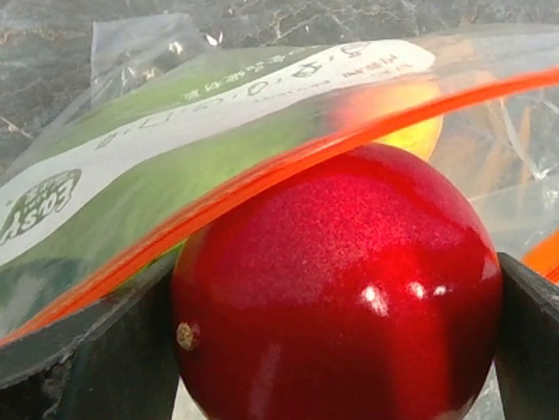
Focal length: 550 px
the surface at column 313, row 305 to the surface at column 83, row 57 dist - 25.9 cm
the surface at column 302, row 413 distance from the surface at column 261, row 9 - 31.8 cm
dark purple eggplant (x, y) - can't see any dark purple eggplant
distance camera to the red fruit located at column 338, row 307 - 10.2 cm
